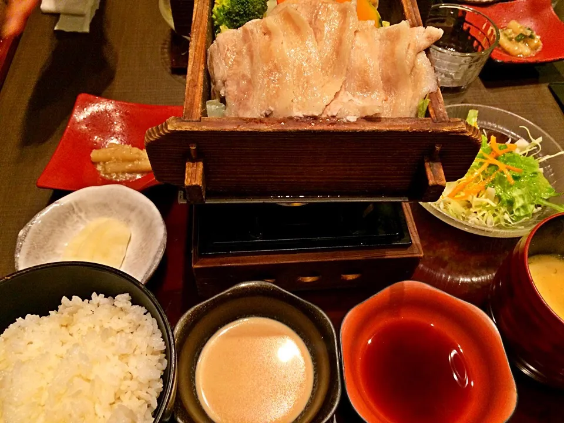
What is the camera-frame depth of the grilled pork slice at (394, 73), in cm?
27.1
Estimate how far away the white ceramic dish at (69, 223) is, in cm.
34.8
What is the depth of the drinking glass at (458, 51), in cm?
43.4
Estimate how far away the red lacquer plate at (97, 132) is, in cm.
41.0
